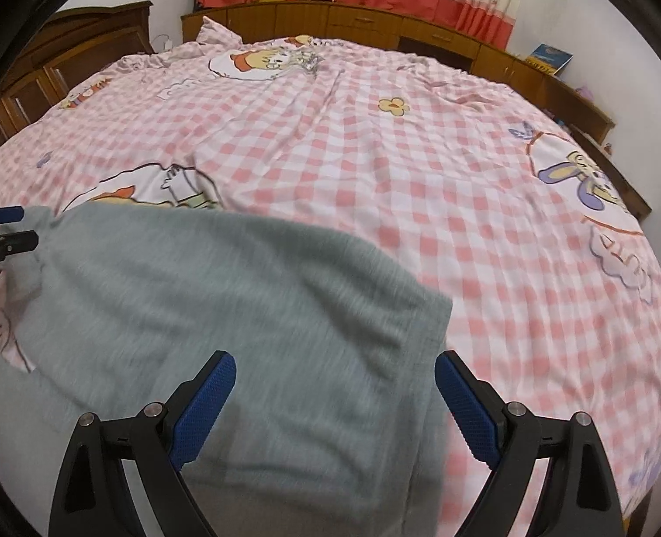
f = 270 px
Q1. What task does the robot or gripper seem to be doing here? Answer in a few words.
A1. Handling or folding grey fabric

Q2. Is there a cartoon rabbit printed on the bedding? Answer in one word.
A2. Yes

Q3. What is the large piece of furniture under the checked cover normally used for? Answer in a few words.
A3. Sleeping or resting

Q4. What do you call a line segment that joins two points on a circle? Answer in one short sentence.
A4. It is called a chord.

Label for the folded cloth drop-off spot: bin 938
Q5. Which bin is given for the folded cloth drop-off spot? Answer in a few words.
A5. Bin 938

Q6. How far back from the lens is the spot at (204, 291), in mm? Number only.
A6. 183

